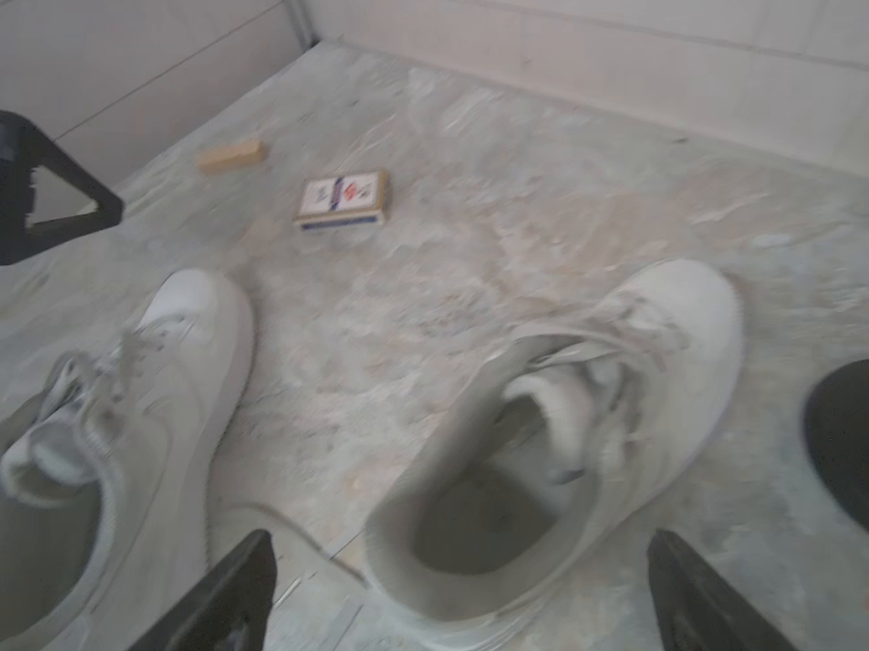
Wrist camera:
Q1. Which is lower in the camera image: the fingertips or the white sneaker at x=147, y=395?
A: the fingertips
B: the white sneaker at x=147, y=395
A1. A: the fingertips

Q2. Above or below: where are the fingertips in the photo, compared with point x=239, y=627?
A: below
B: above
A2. B: above

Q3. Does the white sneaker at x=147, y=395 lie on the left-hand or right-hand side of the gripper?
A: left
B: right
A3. A: left

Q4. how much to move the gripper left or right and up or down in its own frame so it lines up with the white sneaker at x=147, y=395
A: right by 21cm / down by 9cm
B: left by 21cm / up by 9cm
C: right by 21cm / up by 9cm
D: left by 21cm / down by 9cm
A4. D: left by 21cm / down by 9cm

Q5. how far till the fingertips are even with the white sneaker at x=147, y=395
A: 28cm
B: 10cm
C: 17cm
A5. C: 17cm

